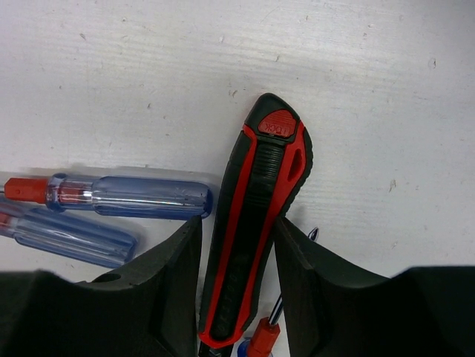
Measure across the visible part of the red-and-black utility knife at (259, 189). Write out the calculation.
Real span ≈ 13.4 cm
Opposite edges: (202, 341), (291, 107)
Span in pixels = √((291 - 202)² + (341 - 107)²) = 250 px
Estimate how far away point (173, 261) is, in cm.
9.0
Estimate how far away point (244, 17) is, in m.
0.14
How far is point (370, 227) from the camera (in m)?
0.17
